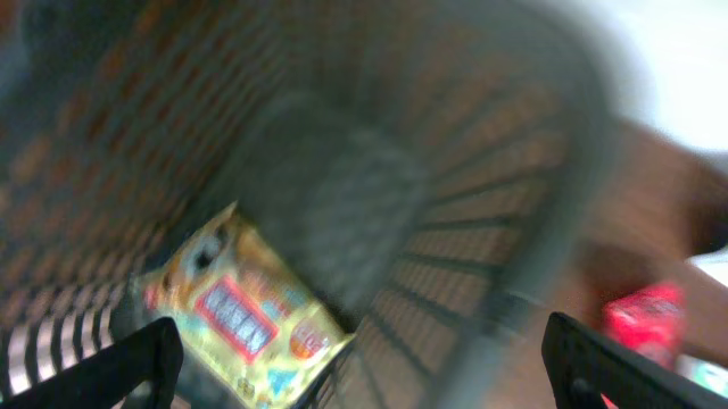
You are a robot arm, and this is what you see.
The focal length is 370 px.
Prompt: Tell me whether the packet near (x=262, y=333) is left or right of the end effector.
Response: left

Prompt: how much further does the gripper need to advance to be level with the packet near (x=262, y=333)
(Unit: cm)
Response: 21.2

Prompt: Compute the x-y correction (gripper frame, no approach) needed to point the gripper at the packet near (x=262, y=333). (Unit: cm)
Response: 10.6 to the left, then 21.3 down

